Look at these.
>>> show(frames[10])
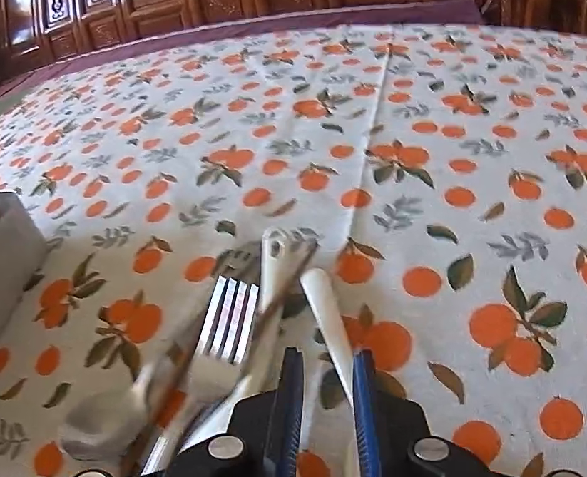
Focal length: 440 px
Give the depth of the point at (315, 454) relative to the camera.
I'd say 0.170 meters.
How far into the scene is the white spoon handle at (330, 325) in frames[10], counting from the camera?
Roughly 0.210 meters.
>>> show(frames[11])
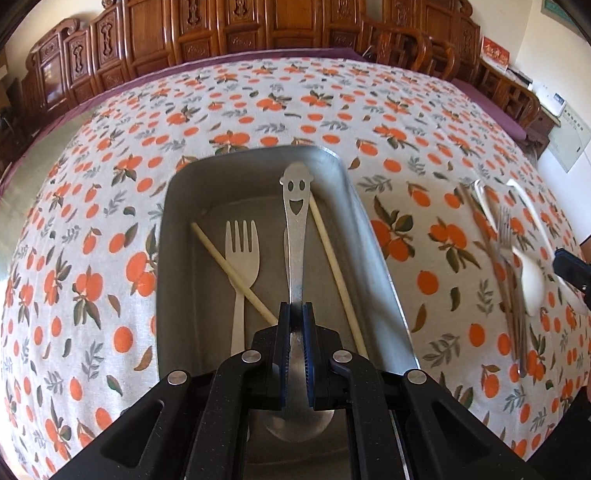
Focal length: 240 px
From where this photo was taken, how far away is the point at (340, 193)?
Depth: 0.170 meters.
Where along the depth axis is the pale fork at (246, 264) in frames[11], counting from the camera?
0.165 meters.
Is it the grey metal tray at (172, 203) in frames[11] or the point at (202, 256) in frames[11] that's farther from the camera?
The point at (202, 256) in frames[11] is further.
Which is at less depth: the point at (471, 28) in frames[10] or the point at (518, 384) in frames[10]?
The point at (518, 384) in frames[10] is closer.
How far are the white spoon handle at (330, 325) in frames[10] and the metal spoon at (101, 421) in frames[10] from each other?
Close to 0.127 meters.
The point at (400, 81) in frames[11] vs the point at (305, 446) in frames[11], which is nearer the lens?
The point at (305, 446) in frames[11] is the nearer one.
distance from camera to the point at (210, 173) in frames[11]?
I'd say 0.169 meters.
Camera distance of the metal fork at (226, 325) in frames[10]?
That's 0.209 meters.
